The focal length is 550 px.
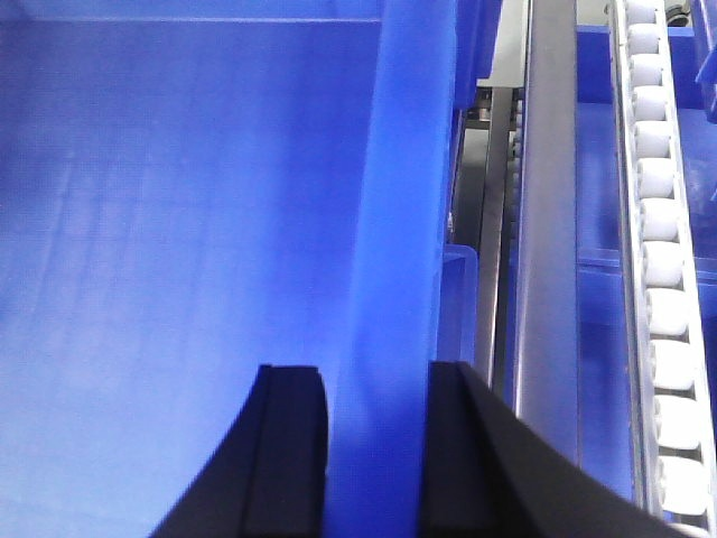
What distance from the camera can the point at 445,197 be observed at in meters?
0.13

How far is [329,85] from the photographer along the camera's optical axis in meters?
0.30

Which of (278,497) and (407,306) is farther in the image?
(407,306)

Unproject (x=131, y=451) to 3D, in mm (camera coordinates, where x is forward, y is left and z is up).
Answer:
(256, 104, -92)

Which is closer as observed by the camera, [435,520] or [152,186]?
[435,520]

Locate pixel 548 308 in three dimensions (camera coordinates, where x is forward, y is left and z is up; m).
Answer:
(0.315, -0.108, -0.033)

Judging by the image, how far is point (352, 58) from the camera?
0.30 meters

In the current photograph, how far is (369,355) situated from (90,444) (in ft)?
0.70

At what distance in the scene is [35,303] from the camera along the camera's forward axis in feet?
0.93

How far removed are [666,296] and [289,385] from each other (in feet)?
1.09

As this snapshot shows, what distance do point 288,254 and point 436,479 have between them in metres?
0.20

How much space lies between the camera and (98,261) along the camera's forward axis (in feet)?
0.94

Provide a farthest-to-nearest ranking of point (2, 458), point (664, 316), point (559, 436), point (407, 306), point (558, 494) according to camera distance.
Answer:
point (664, 316), point (559, 436), point (2, 458), point (407, 306), point (558, 494)

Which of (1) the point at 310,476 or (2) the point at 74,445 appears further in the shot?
(2) the point at 74,445

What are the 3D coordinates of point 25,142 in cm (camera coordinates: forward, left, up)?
(31.2, 18.6, 6.0)

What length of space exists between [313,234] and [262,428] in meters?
0.19

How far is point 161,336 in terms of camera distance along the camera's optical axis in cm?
26.9

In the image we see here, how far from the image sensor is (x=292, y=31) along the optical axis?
309mm

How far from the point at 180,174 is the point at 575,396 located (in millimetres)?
233

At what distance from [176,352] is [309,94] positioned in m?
0.15

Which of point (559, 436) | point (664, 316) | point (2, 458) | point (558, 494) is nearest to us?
point (558, 494)

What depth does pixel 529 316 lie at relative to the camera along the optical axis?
31.4cm

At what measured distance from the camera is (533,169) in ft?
1.18
